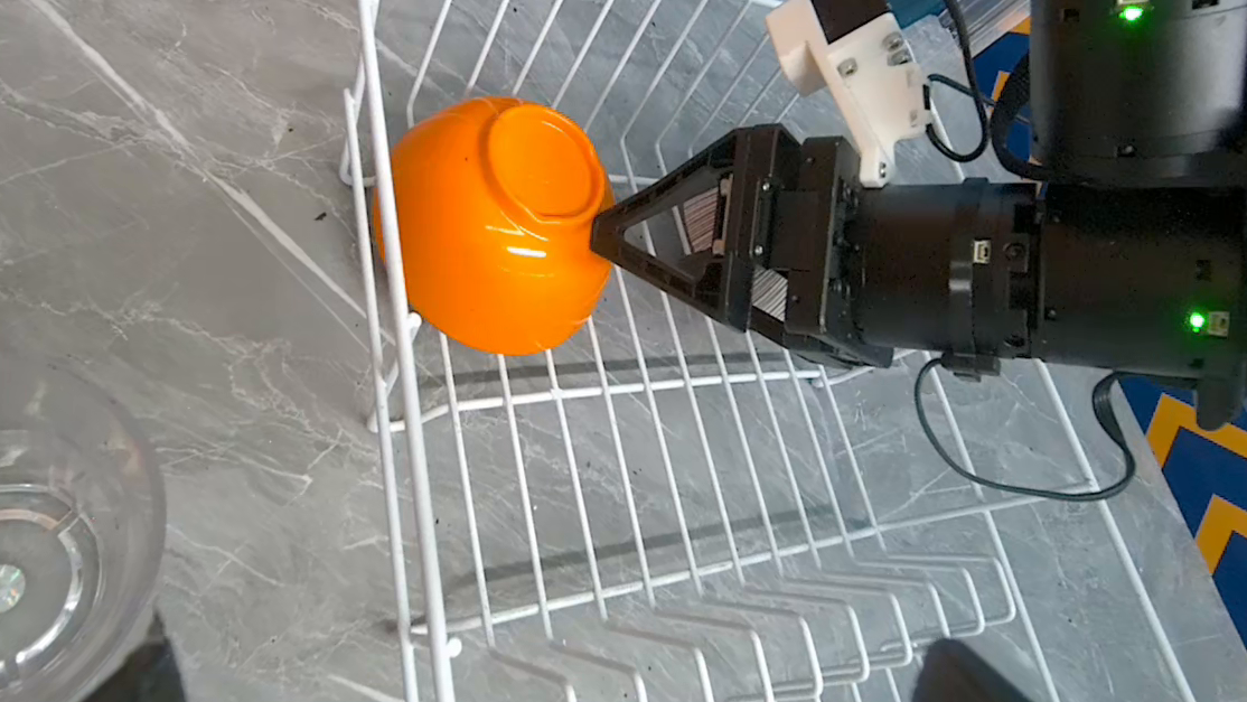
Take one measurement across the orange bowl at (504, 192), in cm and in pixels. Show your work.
Actual size ~ 7.9 cm
Opposite edges: (399, 238), (595, 215)
Apparent size = sqrt((595 - 399)**2 + (238 - 215)**2) = 197 px
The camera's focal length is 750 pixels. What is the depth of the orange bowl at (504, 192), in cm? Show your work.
Distance from the camera = focal length * actual size / apparent size = 750 * 7.9 / 197 = 30.1 cm
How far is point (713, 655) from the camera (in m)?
0.348
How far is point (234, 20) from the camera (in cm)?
36.9
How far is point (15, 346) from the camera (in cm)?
26.9
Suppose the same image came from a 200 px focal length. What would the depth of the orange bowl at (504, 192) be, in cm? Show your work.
Distance from the camera = focal length * actual size / apparent size = 200 * 7.9 / 197 = 8.0 cm
